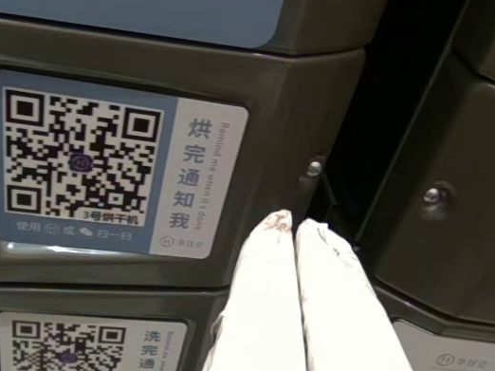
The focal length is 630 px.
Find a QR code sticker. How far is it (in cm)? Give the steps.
Location: (82, 143)
Endpoints: (4, 149), (154, 168)
Size in pixels = √((154 - 4)² + (168 - 149)²) = 151 px
Physical size ≈ 6.1 cm
Depth = focal length × physical size / size in pixels = 630 × 6.1 / 151 = 25.5 cm
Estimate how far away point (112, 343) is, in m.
0.348
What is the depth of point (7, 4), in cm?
21.0
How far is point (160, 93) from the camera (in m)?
0.243
